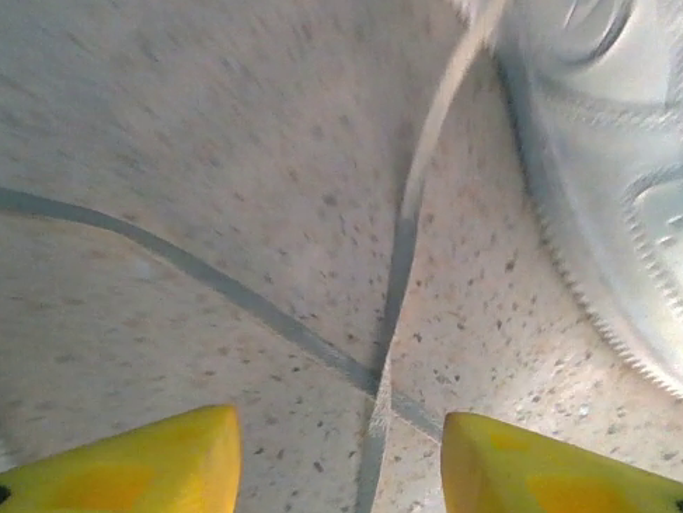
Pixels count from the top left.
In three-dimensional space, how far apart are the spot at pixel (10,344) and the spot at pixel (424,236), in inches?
6.0 in
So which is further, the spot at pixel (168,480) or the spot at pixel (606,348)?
the spot at pixel (606,348)
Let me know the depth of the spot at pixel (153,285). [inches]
7.7 in
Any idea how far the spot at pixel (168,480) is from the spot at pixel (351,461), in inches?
5.6 in
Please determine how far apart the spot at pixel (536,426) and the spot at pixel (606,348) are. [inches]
1.7 in
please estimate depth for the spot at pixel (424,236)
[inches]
8.3 in
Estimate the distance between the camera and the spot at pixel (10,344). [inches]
7.4 in
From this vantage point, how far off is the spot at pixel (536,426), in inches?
8.3 in
